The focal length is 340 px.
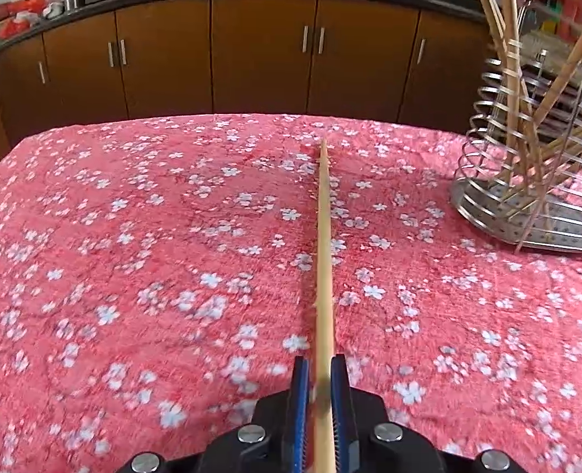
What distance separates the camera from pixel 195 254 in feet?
0.59

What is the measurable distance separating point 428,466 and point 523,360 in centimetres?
11.8

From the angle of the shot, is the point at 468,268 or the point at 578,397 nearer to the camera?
the point at 578,397

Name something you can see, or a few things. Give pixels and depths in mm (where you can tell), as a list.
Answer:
- wire utensil holder (544,162)
- red flowered tablecloth (99,281): 164 mm
- long wooden chopstick (324,275): 165 mm

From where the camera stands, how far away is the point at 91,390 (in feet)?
0.39

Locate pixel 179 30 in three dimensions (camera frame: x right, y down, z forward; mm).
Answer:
(-431, -784, 1083)

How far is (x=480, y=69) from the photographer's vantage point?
1.15 m

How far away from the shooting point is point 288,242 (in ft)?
0.62

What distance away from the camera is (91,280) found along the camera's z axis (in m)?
0.16

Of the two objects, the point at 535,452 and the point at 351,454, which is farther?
the point at 535,452

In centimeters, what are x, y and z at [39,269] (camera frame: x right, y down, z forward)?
(-15.3, 1.4, 16.8)

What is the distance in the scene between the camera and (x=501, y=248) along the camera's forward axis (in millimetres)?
196

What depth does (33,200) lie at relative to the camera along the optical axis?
0.22 metres

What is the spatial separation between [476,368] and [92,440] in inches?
6.74

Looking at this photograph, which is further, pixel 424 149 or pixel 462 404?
pixel 424 149

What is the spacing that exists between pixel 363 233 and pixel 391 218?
0.083ft

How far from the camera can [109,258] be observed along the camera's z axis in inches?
6.95

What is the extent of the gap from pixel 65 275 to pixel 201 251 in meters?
0.08
